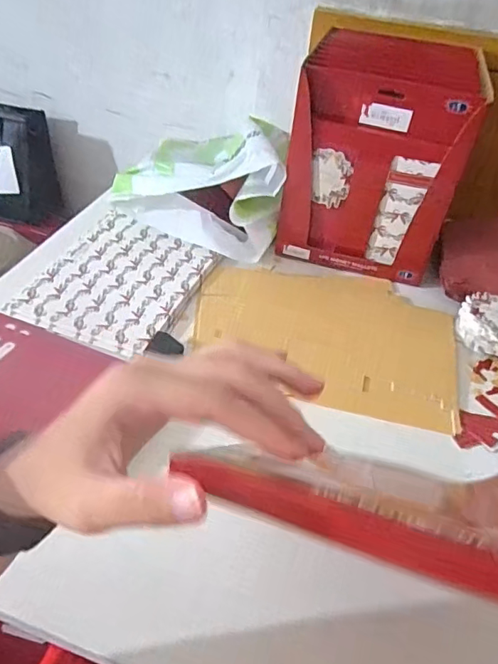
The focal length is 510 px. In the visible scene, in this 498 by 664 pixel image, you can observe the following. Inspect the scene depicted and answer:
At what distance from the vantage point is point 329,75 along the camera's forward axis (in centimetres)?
55.7

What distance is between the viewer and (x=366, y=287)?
68.0 centimetres

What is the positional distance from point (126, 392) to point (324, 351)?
0.399 m

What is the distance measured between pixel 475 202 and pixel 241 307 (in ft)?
1.458

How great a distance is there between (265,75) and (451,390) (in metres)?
0.589

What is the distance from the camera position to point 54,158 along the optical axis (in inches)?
39.28

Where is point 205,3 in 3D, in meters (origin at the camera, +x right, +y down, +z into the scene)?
(-0.068, -0.507, 0.790)

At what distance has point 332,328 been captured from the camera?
61.2cm

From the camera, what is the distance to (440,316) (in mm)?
629

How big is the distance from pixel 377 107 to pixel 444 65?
0.136 metres

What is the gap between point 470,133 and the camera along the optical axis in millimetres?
552

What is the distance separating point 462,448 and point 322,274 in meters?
0.302

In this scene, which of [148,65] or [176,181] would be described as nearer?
[176,181]

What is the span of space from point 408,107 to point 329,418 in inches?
13.96

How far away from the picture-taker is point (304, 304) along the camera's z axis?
2.100ft

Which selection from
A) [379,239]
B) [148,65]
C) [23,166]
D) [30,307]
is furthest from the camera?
[23,166]

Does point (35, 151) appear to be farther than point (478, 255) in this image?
Yes

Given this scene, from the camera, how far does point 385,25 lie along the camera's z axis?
28.54 inches

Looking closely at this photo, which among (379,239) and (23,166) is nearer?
(379,239)

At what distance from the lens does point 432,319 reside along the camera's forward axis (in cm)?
62.4

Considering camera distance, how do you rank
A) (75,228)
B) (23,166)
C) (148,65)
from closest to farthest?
(75,228) → (148,65) → (23,166)

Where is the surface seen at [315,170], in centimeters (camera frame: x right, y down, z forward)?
(8.1, -19.7, 62.4)

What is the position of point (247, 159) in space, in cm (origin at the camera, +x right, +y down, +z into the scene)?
(-0.1, -22.2, 65.6)
